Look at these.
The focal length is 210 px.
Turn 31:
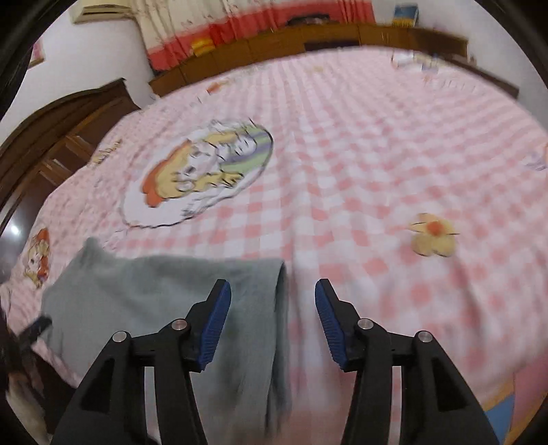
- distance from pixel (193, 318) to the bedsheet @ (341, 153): 252 mm
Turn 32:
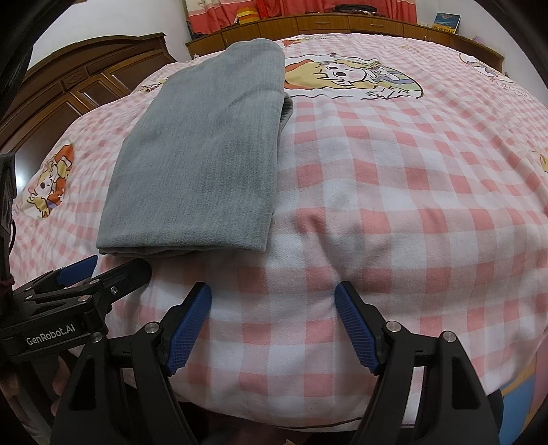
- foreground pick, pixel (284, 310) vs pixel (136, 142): pixel (284, 310)
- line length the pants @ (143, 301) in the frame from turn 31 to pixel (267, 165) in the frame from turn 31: 231 mm
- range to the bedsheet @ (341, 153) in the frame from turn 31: 253 mm
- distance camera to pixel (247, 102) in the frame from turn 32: 120 mm
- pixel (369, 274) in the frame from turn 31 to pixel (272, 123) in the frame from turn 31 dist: 321 mm
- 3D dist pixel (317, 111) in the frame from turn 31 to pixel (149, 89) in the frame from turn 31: 2403 mm
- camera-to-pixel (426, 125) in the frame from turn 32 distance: 137 mm
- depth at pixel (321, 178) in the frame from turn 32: 118 mm
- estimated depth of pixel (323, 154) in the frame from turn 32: 124 mm
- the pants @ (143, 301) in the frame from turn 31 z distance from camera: 173 mm
